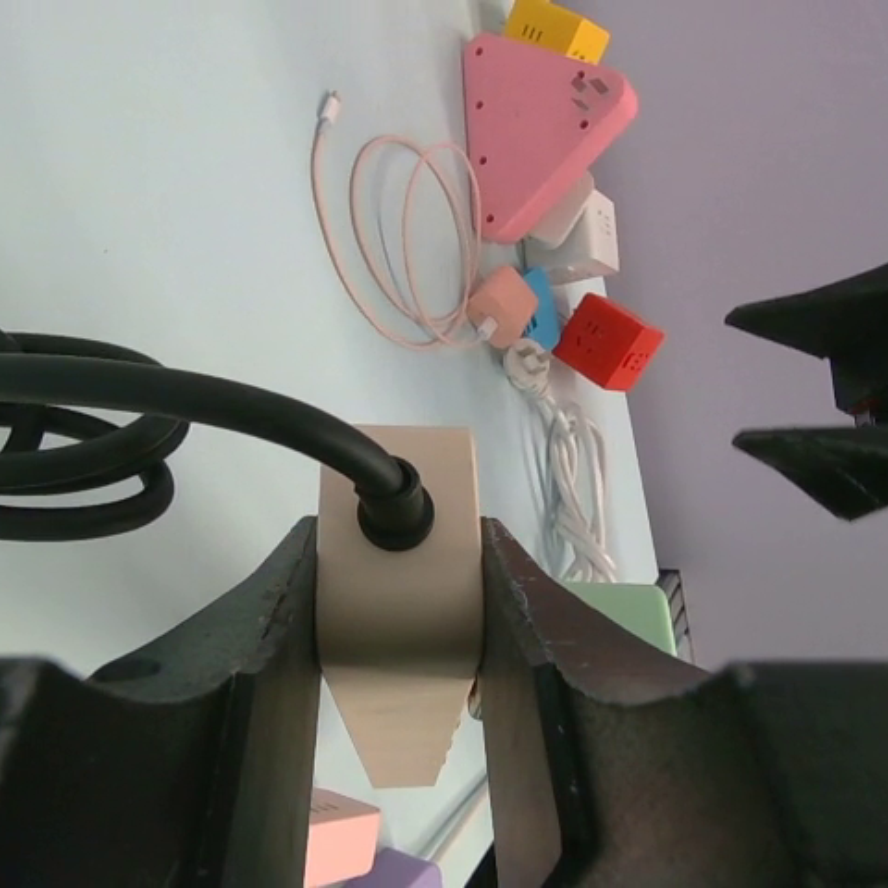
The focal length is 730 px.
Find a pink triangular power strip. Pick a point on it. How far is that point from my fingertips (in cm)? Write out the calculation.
Where the fingertips would meet: pixel (402, 536), depth ≈ 14.9 cm
Pink triangular power strip: pixel (546, 111), depth ≈ 49.0 cm
Ahead = object depth - fingertip depth = 49.0 - 14.9 = 34.1 cm
Right of the fingertips ≈ 9.4 cm
Down from the fingertips ≈ -24.8 cm
Total distance = sqrt(ahead^2 + right^2 + down^2) = sqrt(34.1^2 + 9.4^2 + (-24.8)^2) = 43.2 cm
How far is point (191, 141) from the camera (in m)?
0.322
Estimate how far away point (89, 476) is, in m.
0.133
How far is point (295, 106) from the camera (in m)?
0.379
